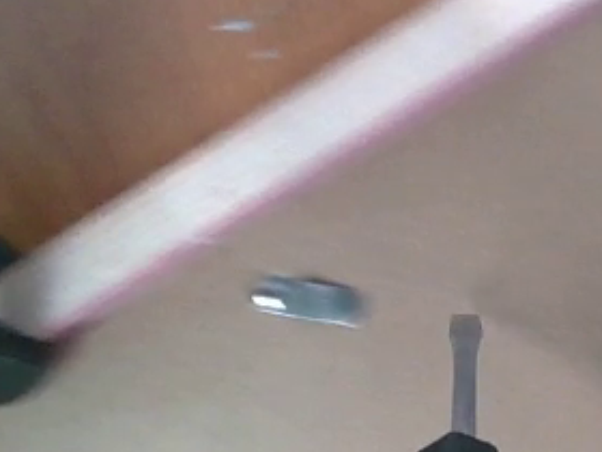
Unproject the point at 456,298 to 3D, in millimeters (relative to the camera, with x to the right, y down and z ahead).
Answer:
(32, 15, 172)

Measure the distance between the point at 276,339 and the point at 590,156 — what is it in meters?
0.08

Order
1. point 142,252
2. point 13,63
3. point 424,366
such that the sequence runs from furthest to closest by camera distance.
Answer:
point 13,63
point 142,252
point 424,366

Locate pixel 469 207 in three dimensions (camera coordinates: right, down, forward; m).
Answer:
(0.035, -0.004, 0.174)

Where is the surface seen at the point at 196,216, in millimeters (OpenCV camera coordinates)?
(-22, -2, 191)

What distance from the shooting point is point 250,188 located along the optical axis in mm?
189

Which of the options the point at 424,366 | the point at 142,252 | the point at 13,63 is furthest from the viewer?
the point at 13,63

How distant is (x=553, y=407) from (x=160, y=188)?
98 mm

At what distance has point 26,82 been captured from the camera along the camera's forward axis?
213mm

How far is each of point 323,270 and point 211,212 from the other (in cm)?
2.8

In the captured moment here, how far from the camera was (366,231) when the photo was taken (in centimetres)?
18.0

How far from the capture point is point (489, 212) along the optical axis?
0.17 m

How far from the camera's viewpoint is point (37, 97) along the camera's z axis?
0.21 metres

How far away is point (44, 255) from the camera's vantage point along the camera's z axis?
0.20 meters

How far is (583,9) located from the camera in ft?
0.58

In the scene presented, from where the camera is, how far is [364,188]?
7.17 inches

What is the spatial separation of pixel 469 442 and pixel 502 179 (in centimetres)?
7.5

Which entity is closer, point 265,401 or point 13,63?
point 265,401

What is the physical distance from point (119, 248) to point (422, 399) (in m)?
0.07

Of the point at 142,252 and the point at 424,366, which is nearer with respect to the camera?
the point at 424,366

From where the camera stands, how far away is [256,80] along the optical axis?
0.20 m
